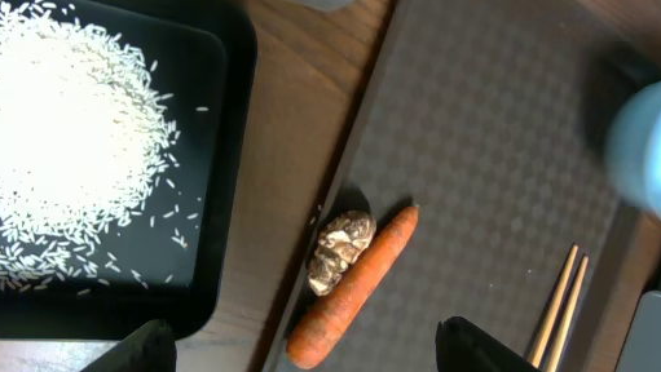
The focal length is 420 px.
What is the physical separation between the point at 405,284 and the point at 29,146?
0.261 metres

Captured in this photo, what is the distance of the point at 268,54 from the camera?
26.7cm

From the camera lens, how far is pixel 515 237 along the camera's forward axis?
0.359 m

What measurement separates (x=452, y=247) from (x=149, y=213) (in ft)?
0.735

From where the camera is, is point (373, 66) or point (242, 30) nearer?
point (242, 30)

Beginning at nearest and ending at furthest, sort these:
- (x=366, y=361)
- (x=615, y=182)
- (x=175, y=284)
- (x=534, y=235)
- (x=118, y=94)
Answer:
(x=118, y=94) < (x=175, y=284) < (x=366, y=361) < (x=534, y=235) < (x=615, y=182)

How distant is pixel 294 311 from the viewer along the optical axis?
28.3 cm

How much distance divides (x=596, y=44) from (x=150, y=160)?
0.376 meters

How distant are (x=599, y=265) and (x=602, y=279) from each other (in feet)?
0.048

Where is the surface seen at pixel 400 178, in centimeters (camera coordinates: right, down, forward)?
(5.0, -0.5, 31.1)

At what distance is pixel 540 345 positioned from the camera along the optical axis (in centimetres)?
38.0

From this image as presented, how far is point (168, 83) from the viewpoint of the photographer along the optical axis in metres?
0.243

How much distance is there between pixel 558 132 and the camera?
14.43 inches

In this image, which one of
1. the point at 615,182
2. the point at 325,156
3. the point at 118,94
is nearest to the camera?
the point at 118,94

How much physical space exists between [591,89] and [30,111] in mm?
423

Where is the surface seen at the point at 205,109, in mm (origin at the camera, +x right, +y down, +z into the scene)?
(-77, -47, 252)

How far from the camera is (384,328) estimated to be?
0.317m

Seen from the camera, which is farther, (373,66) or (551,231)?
(551,231)

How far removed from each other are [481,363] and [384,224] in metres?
0.234

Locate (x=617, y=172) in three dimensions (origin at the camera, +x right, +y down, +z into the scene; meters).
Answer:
(0.246, -0.012, 0.373)

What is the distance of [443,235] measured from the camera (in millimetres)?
330

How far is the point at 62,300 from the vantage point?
0.230 meters

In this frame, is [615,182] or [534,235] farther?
[615,182]
